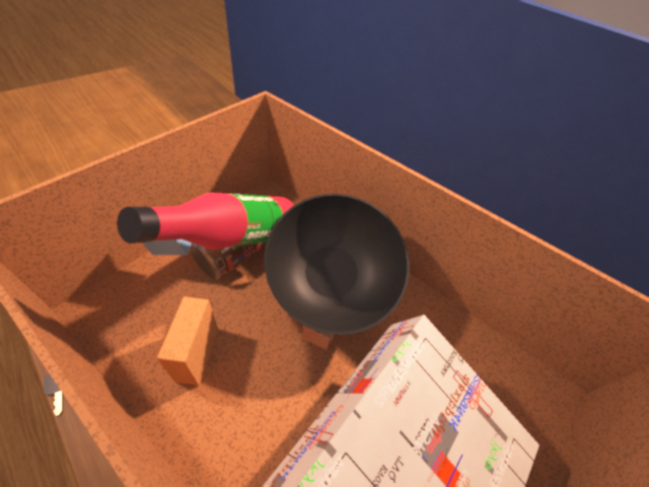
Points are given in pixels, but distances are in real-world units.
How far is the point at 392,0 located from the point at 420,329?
567 mm

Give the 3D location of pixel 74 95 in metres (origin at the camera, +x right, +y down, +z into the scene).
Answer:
(-0.580, -0.342, 0.778)

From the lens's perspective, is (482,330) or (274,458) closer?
(274,458)

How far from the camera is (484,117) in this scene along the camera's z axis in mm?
559

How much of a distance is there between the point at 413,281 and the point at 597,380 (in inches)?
9.90

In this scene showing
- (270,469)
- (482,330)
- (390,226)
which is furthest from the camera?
(482,330)

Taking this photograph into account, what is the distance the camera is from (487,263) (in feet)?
1.39

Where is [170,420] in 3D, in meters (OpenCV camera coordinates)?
(-0.170, 0.195, 0.371)

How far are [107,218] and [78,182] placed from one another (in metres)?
0.07

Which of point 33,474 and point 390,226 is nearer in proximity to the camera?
point 390,226

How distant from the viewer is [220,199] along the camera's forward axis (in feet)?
1.12

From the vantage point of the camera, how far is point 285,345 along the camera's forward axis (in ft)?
1.44

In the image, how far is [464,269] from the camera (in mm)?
453

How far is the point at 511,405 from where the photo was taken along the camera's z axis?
1.359ft

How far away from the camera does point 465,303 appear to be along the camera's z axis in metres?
0.49

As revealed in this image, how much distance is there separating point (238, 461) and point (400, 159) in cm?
62.2

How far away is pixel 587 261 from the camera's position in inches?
21.30
